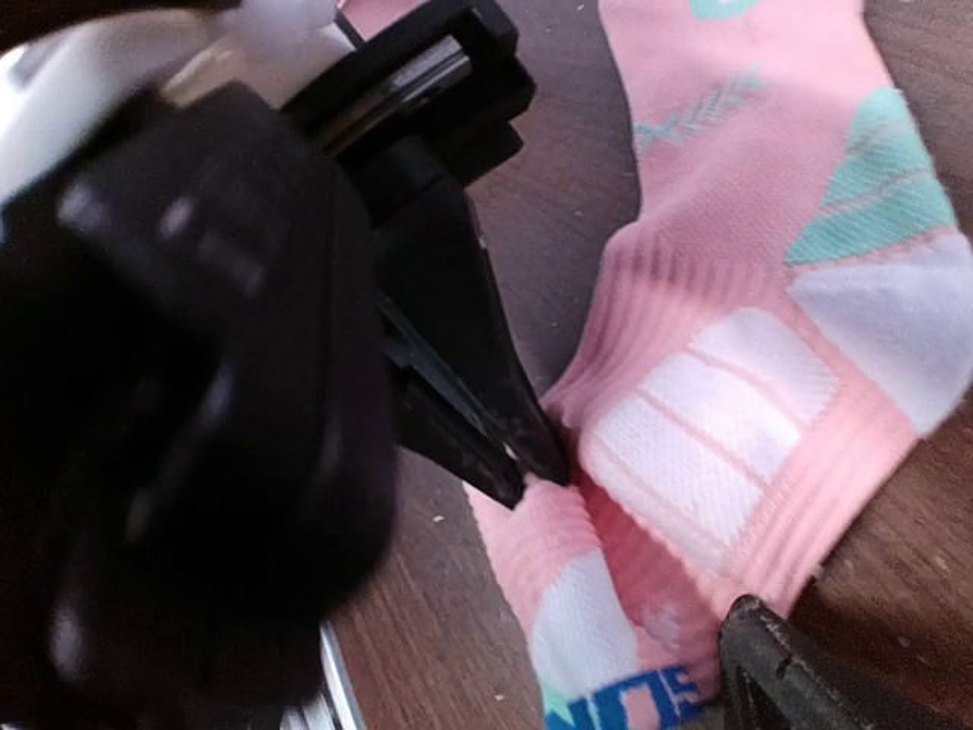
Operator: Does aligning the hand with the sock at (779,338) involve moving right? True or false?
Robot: True.
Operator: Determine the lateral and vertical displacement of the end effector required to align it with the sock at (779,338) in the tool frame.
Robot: Right by 64 millimetres, up by 49 millimetres.
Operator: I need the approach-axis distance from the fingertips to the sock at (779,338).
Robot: 37 millimetres.
